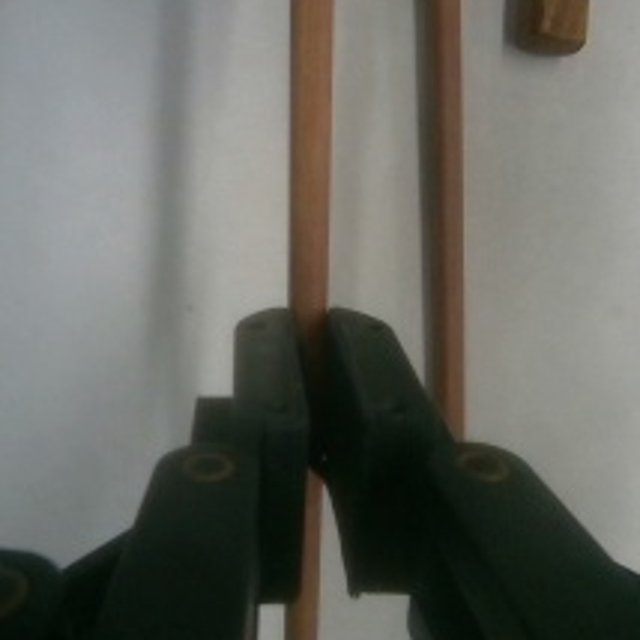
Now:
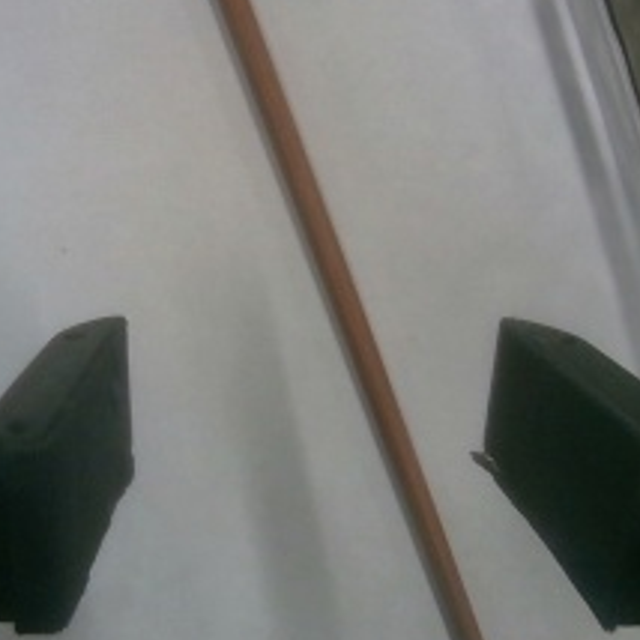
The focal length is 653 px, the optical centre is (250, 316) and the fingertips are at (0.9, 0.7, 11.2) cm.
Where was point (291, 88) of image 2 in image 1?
[467, 194]
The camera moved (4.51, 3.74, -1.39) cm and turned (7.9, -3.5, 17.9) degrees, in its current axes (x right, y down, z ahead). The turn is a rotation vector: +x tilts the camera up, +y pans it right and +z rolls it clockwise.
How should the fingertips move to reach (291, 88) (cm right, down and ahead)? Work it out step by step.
Match in image 1: (467, 194)
Lens distortion: small
With the camera's turn undone = (467, 194) rotated by (-7.9, 3.5, -17.9) degrees = (472, 216)
Parallax in x = 472 - 291 = 181 px
Pixels from centre = 472 - 250 = 222 px
Depth = (focal length × move right - pixels from centre × move ahead) / parallax = (653 × 4.51 - 222 × (-1.39)) / 181 = (2945.03 - (-308.58)) / 181 = 3253.61 / 181 = 18.0 cm
Right of the camera = (x - centre x) × depth / focal length = (291 - 250) × 18.0 / 653 = 1.1 cm
Down from the camera = (y - centre y) × depth / focal length = (88 - 316) × 18.0 / 653 = -6.3 cm
From the fingertips = (right, down, depth) - fingertips = (1.1, -6.3, 18.0) - (0.9, 0.7, 11.2) = (0.2, -7.0, 6.8) cm
Is that point where the fingertips would close? no
